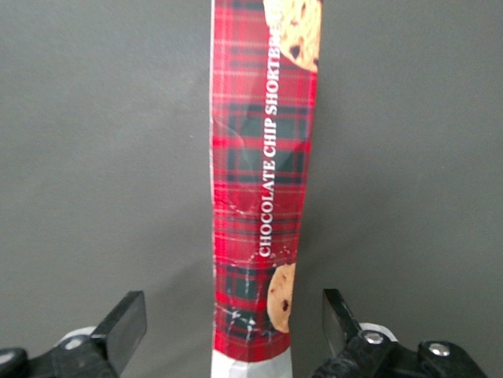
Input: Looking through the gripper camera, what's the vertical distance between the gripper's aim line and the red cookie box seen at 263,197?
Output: I'd say 57 millimetres up.
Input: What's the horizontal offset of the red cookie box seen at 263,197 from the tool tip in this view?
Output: About 16 millimetres to the right.
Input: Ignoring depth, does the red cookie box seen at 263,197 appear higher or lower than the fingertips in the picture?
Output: The red cookie box seen at 263,197 is higher in the picture.
